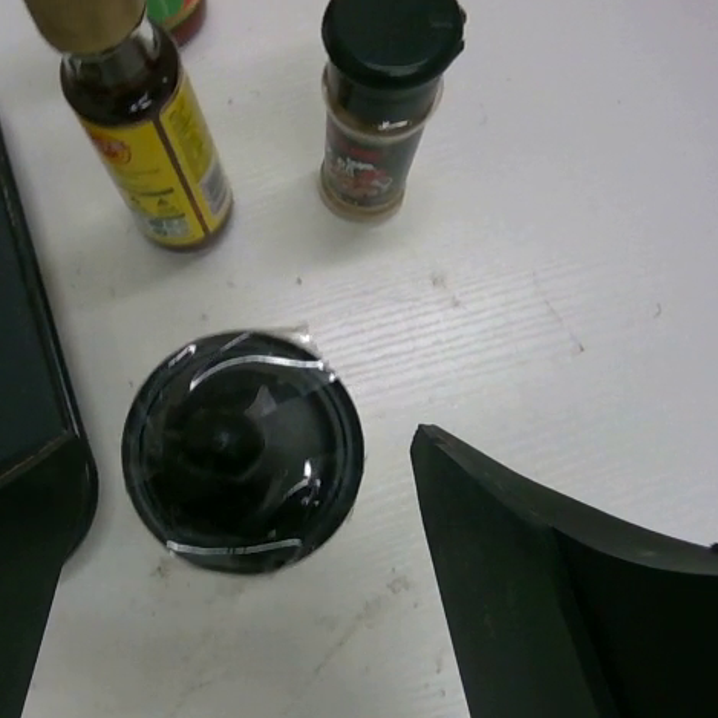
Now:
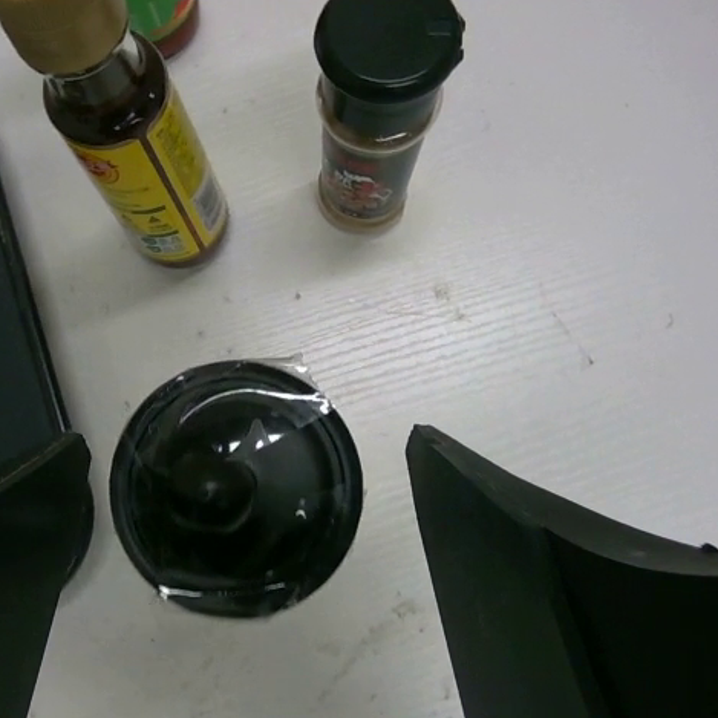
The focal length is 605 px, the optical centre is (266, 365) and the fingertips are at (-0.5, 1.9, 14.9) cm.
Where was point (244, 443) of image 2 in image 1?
[252, 408]
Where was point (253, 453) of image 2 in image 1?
[261, 418]
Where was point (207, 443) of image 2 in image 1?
[217, 405]
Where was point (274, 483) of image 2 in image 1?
[281, 444]
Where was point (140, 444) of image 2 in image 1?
[151, 409]
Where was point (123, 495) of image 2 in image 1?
[135, 458]
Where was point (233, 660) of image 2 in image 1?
[232, 633]
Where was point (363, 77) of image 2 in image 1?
[368, 65]
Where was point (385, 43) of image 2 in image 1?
[389, 33]
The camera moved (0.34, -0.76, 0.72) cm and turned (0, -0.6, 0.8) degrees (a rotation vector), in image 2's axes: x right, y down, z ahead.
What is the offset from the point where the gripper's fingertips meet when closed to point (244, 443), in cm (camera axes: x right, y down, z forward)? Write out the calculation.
Match in image 1: (252, 408)
Lens distortion: small
With the camera's turn undone = (252, 408) rotated by (0, 0.6, -0.8) degrees = (259, 408)
Shift in y = 408 - 443 = -35 px
Pixels from centre = 408 - 365 = 43 px
Depth = (focal length * move down - pixels from centre * move ahead) / shift = (605 * (-0.76) - 43 * 0.72) / (-35) = (-459.8 - 30.96) / (-35) = -490.76 / (-35) = 14.0 cm
Right of the camera = (x - centre x) * depth / focal length = (244 - 266) * 14.0 / 605 = -0.5 cm
Down from the camera = (y - centre y) * depth / focal length = (443 - 365) * 14.0 / 605 = 1.8 cm
From the fingertips = (right, down, depth) - fingertips = (-0.5, 1.8, 14.0) - (-0.5, 1.9, 14.9) = (0.0, -0.1, -0.9) cm
Would closing now pinch that exact spot? yes
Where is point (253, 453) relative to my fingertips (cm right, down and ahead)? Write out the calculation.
Match in image 1: (261, 418)
Lens distortion: small
With the camera's turn undone = (261, 418) rotated by (0, 0.6, -0.8) degrees = (268, 418)
Shift in y = 418 - 453 = -35 px
Pixels from centre = 418 - 365 = 53 px
Depth = (focal length * move down - pixels from centre * move ahead) / shift = (605 * (-0.76) - 53 * 0.72) / (-35) = (-459.8 - 38.16) / (-35) = -497.96 / (-35) = 14.2 cm
Right of the camera = (x - centre x) * depth / focal length = (253 - 266) * 14.2 / 605 = -0.3 cm
Down from the camera = (y - centre y) * depth / focal length = (453 - 365) * 14.2 / 605 = 2.1 cm
From the fingertips = (right, down, depth) - fingertips = (-0.3, 2.1, 14.2) - (-0.5, 1.9, 14.9) = (0.2, 0.2, -0.7) cm
Would closing now pinch that exact spot? yes
